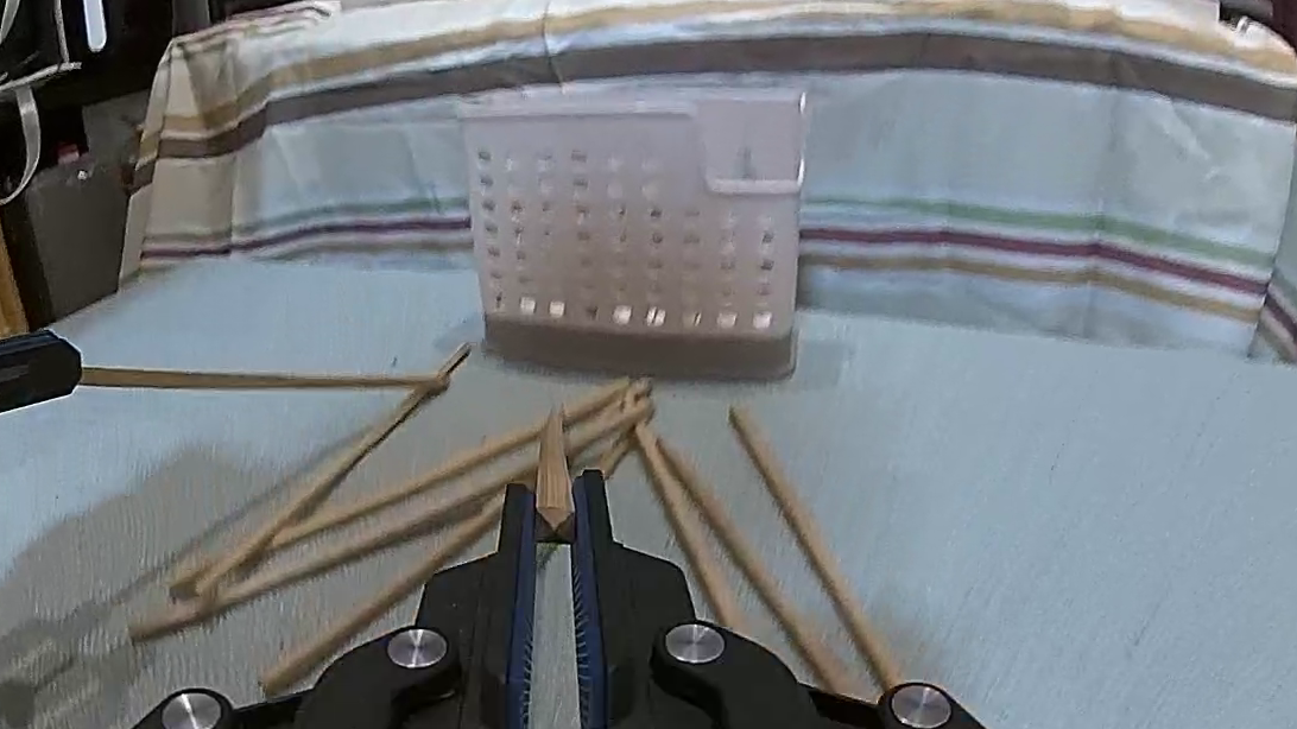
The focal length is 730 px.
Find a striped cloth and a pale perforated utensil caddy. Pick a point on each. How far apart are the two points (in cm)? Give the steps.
Striped cloth: pixel (1100, 159), depth: about 40.2 cm
Pale perforated utensil caddy: pixel (632, 224), depth: about 36.7 cm
Offset across the image: about 36.1 cm
Depth offset = 40.2 - 36.7 = 3.5 cm
Distance = sqrt(offset across the image^2 + depth offset^2) = sqrt(36.1^2 + 3.5^2) = 36.3 cm
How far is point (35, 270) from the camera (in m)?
0.82
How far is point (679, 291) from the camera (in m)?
0.38
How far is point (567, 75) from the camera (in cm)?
56.8
